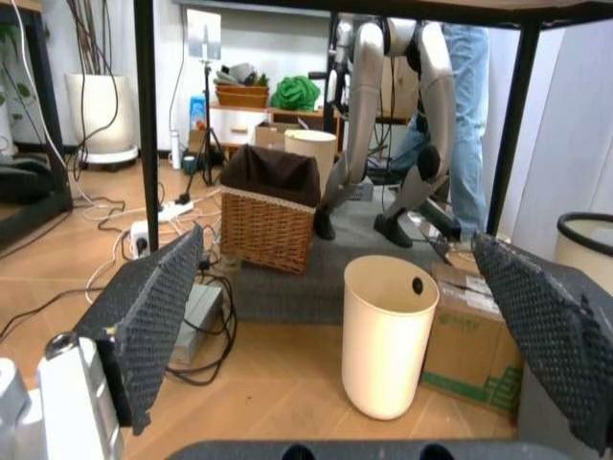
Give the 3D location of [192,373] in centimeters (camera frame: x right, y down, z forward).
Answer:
(-30.7, 29.5, 84.8)

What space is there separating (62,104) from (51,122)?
127.3 centimetres

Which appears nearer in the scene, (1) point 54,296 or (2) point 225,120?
(1) point 54,296

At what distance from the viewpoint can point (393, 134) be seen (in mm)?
2451

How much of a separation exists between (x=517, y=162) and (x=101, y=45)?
2.873 meters

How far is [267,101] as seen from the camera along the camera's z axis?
2.358m

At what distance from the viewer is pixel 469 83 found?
5.074ft

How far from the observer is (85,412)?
0.190 ft

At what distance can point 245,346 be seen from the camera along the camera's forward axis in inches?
37.40

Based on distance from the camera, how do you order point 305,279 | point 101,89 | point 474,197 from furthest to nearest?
point 101,89
point 474,197
point 305,279

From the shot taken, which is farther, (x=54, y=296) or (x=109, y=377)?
(x=54, y=296)

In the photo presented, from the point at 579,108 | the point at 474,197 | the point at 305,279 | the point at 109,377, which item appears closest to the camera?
the point at 109,377

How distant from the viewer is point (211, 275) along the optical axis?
3.917ft

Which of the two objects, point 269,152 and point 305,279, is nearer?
point 305,279

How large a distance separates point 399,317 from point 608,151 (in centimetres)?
113.5

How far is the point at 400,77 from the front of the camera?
7.688 feet

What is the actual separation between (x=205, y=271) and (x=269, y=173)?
41.4cm

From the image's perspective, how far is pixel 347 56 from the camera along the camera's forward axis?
45.21 inches

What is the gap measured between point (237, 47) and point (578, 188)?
2.295 meters

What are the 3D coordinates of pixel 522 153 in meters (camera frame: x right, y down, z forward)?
(1.113, -0.292, 1.565)

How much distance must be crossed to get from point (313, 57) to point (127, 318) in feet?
8.879

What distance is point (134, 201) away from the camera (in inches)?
72.63

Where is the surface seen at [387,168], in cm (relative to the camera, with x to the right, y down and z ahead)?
(56.4, -31.7, 209.9)
